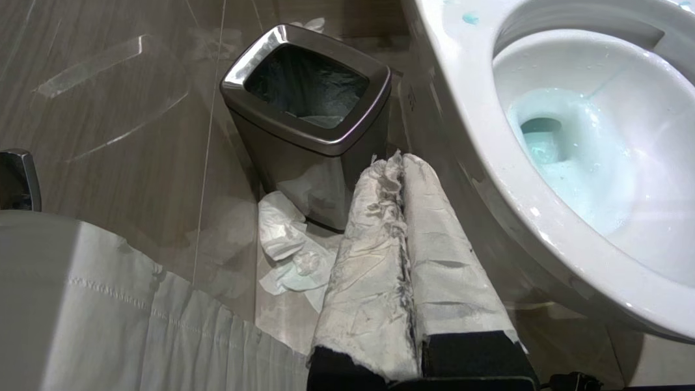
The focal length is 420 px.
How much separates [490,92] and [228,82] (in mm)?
398

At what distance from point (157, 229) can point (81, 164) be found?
0.120m

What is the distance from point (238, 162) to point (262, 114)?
7.27 inches

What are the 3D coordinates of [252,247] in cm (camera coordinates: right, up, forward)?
(-17.9, -9.7, 78.5)

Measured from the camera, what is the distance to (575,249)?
361mm

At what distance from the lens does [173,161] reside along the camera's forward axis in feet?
1.617

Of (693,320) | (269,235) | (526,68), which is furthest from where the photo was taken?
(269,235)

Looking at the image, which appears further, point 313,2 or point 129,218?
point 313,2

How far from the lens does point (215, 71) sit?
2.329ft

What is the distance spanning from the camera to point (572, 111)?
0.625m

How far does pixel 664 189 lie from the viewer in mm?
515

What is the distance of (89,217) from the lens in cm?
32.7

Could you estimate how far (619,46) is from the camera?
556mm

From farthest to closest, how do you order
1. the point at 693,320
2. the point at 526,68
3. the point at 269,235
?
the point at 269,235 → the point at 526,68 → the point at 693,320

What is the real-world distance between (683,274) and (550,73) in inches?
12.20

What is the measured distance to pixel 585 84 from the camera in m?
0.598

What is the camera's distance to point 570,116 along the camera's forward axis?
62.9cm

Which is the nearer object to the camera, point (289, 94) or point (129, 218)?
point (129, 218)

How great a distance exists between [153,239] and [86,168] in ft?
0.356

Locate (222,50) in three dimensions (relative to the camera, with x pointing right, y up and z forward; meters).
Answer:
(-0.226, 0.261, 0.760)

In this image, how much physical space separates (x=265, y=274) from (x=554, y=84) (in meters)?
0.578

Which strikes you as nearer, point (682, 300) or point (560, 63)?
point (682, 300)

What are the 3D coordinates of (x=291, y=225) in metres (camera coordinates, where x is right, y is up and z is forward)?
(-0.111, -0.058, 0.817)
